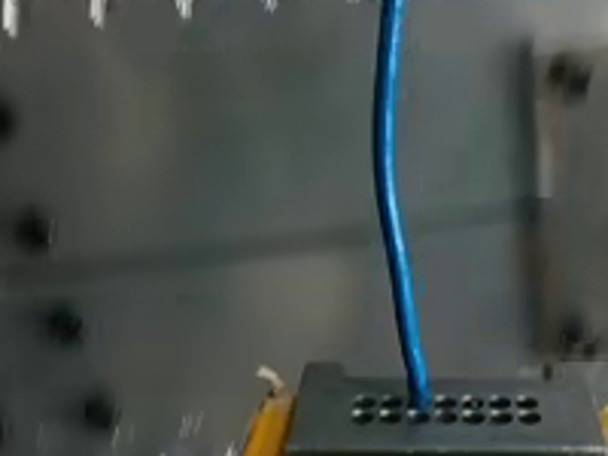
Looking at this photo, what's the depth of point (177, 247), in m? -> Approx. 0.248 m
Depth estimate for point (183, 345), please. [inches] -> Approx. 10.3 in
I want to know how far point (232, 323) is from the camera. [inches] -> Approx. 10.1 in
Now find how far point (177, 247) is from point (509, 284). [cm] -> Approx. 9.0 cm
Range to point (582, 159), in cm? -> Approx. 23.1 cm
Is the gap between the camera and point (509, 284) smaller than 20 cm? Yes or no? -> No
